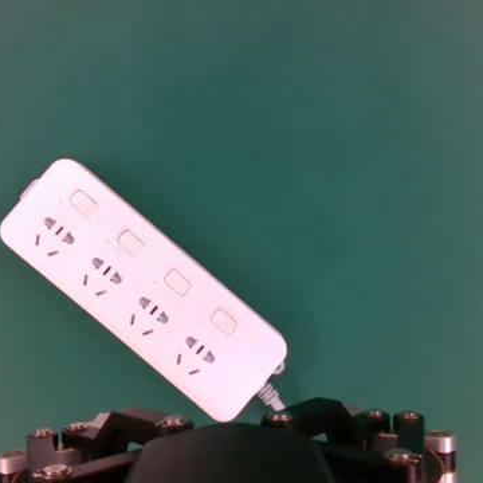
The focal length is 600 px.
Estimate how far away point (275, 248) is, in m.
0.448
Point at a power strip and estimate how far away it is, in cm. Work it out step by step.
Position in the image: (74, 230)
Endpoints: (27, 190), (260, 386)
Span in the image = sqrt((260 - 27)^2 + (386 - 190)^2) = 304 px
Real span: about 21.0 cm
Distance = focal length * real span / span in the image = 600 * 21.0 / 304 = 41.4 cm
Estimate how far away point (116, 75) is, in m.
0.441
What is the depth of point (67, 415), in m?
0.446
